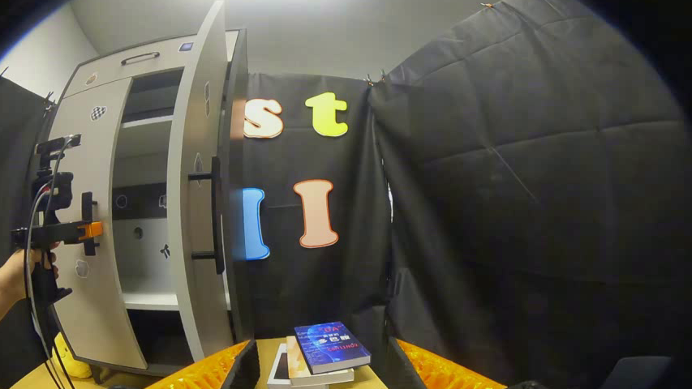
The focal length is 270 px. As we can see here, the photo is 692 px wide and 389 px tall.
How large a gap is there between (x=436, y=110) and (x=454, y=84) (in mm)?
109

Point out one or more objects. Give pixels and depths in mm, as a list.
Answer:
- shoe cabinet [142, 205]: 544 mm

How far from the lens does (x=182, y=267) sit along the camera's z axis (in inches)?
7.41

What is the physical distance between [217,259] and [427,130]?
684mm

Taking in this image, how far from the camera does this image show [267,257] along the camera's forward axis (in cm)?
82.3

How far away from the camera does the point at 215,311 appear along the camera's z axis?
0.905 feet

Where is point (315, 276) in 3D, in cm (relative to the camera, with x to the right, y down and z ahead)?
(-10.8, 33.0, 87.7)

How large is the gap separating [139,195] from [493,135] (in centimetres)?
89.8

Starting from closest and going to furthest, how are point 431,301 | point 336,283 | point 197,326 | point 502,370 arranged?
point 197,326 → point 502,370 → point 431,301 → point 336,283

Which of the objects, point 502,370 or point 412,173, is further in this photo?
point 412,173

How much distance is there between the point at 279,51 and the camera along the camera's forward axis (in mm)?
1032

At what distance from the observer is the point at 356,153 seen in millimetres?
999

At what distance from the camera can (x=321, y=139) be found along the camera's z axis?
3.199 ft

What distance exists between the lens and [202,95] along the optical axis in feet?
0.852

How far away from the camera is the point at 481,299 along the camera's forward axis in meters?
0.557

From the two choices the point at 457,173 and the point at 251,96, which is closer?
the point at 457,173

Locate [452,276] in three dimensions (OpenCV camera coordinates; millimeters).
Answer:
(305, 249, 656)

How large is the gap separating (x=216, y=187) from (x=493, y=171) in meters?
0.550
